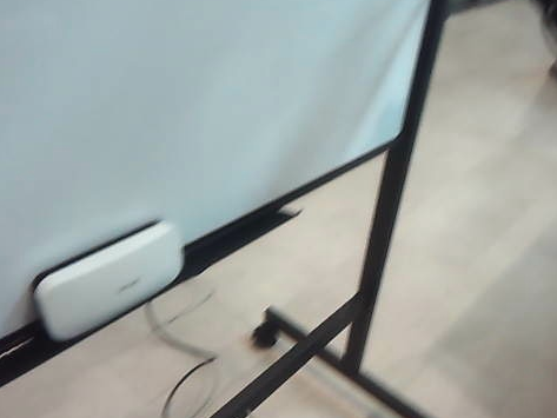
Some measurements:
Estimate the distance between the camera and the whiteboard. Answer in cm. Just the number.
44.7
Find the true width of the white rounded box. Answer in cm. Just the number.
6.2
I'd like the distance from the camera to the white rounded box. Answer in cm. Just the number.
45.1
